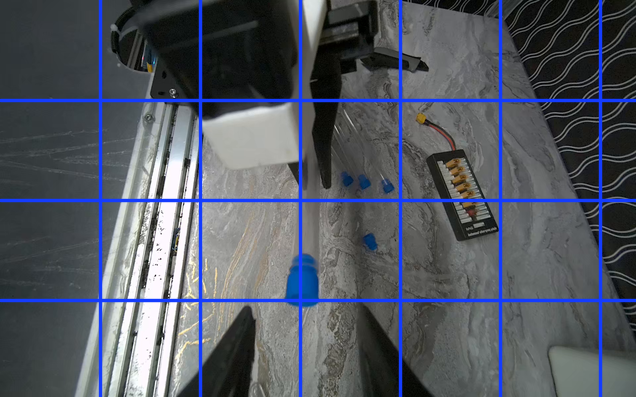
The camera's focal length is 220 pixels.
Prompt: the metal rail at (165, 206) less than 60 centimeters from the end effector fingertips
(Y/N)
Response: Y.

